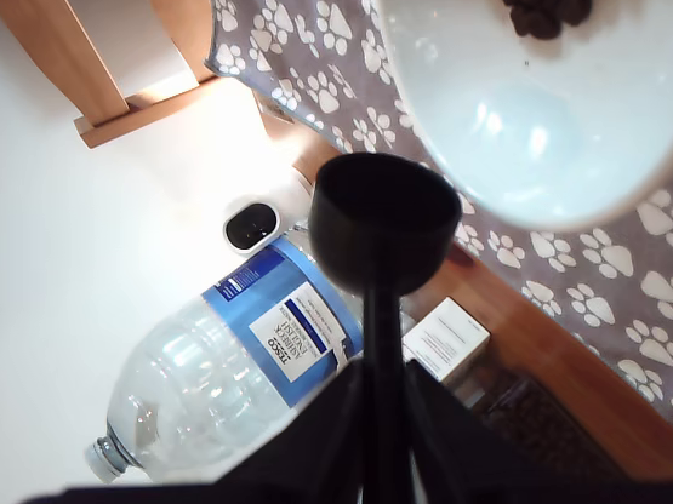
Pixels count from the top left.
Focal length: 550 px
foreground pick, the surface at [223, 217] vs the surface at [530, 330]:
the surface at [530, 330]
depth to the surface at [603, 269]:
29.2 centimetres
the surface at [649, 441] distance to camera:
37.7 centimetres
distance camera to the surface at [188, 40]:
64.1 centimetres
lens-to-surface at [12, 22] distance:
54.1 centimetres
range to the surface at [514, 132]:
17.3 centimetres
